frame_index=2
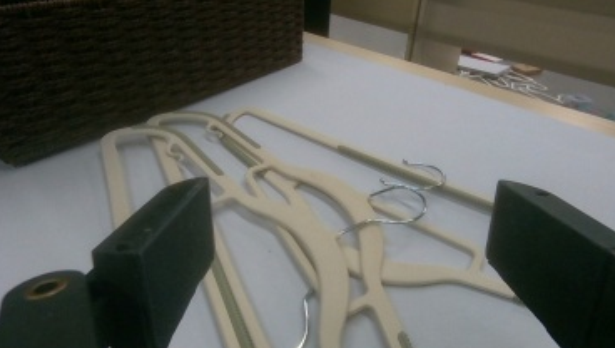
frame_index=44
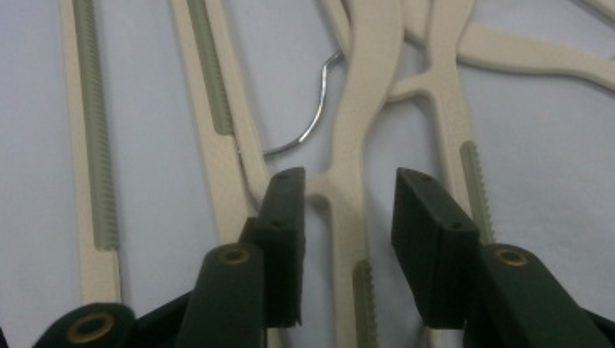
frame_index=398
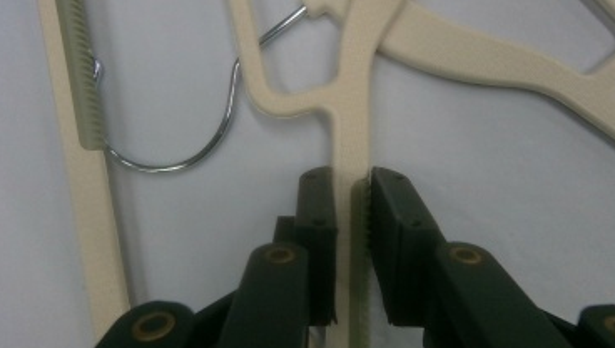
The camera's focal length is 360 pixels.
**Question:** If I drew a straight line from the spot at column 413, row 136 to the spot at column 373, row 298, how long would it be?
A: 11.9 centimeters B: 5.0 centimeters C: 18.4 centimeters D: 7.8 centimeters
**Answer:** B

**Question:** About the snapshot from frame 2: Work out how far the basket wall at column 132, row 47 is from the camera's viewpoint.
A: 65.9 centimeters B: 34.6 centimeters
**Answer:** B

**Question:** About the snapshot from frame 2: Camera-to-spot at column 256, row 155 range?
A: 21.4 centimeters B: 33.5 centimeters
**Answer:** B

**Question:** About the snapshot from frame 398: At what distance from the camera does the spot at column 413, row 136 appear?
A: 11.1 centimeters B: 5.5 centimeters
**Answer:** A

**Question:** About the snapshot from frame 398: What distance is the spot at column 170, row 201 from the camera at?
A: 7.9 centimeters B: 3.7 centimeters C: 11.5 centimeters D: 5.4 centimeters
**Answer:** C

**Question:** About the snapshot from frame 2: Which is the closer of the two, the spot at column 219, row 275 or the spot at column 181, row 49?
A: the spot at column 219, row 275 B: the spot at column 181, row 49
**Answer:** A

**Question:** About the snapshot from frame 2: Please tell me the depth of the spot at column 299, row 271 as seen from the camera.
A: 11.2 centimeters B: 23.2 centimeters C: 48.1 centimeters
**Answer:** B

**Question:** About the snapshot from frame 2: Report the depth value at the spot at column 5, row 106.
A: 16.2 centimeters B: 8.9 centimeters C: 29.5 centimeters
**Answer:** C

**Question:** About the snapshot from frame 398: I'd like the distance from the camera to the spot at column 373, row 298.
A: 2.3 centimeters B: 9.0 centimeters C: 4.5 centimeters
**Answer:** B

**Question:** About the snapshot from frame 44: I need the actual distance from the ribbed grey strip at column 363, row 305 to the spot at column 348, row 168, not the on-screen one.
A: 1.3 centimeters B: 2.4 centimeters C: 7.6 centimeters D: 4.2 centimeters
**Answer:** D

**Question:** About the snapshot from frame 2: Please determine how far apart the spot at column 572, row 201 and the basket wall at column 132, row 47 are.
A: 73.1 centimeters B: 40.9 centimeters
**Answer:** B

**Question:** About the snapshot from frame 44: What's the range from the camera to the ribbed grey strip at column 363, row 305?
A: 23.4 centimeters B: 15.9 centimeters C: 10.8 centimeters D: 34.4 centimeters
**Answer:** C

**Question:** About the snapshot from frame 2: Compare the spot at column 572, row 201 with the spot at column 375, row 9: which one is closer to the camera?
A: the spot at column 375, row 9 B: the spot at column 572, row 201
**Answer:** B

